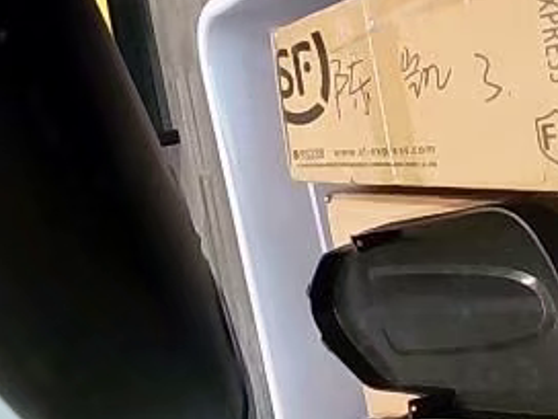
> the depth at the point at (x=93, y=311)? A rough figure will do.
Approximately 0.07 m.
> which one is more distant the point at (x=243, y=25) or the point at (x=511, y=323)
Farther: the point at (x=243, y=25)
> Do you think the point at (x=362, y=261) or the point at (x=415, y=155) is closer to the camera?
The point at (x=415, y=155), by the look of it.
